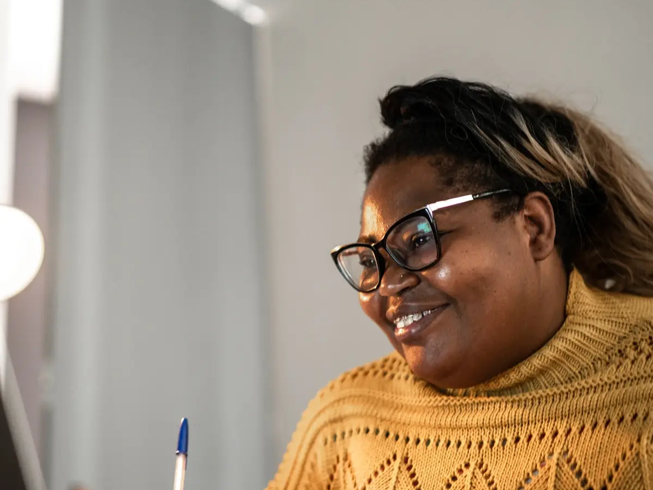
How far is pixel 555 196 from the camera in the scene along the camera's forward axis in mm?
1164

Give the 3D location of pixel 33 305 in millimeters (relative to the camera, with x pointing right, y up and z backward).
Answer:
(-1074, -222, -3033)

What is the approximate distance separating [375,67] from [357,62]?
0.24 ft

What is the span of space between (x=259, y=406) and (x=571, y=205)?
4.68 feet

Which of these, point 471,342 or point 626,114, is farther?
point 626,114

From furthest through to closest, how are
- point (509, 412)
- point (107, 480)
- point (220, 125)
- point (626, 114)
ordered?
point (220, 125) > point (107, 480) > point (626, 114) > point (509, 412)

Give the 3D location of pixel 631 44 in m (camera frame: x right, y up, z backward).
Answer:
(0.54, 0.36, -1.61)

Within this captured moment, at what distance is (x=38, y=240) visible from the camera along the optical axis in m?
1.72

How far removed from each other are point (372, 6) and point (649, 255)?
122cm

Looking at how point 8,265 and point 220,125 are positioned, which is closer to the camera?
point 8,265

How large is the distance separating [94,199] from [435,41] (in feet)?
3.36

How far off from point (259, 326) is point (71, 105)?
82cm

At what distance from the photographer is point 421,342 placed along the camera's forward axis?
1074 millimetres

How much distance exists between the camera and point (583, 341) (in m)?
1.05

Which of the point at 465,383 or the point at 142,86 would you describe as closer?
the point at 465,383

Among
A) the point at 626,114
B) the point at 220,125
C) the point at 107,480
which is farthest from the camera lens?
the point at 220,125

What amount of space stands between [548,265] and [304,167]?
122 centimetres

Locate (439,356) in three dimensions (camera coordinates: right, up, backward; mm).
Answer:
(137, -137, -1062)

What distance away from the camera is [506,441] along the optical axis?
3.40 feet

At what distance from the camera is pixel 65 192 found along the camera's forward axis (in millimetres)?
2291

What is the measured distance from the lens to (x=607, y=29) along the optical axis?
1652mm

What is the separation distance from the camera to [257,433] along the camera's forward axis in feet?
7.83

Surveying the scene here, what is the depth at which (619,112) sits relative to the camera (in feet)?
5.24
